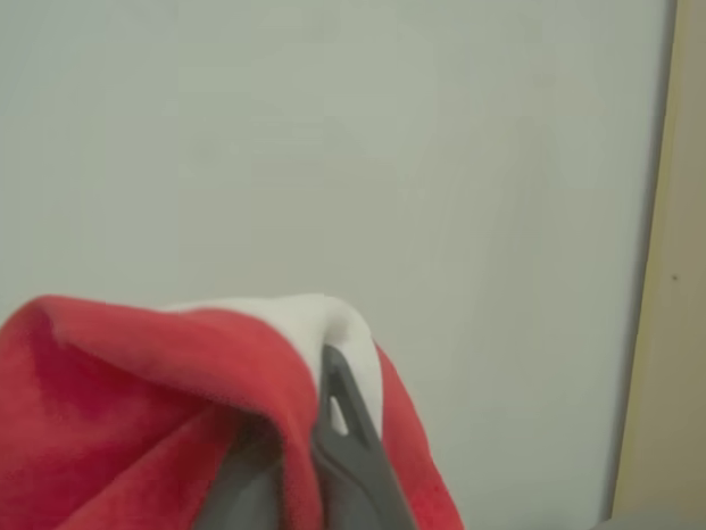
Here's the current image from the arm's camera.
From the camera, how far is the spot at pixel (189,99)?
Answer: 16.0 inches from the camera.
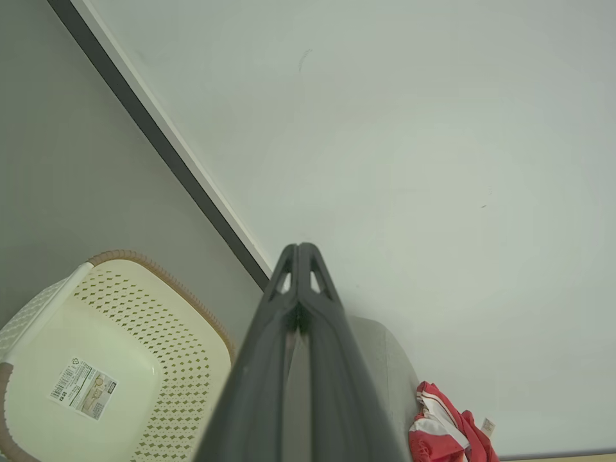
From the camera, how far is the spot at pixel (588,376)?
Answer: 36.3 inches from the camera.
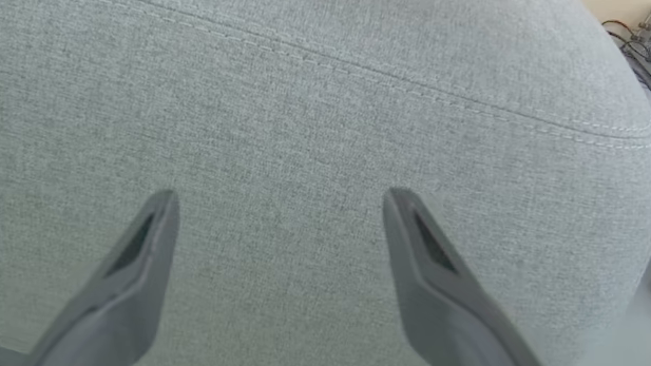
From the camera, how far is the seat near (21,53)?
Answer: 7.5 inches from the camera.
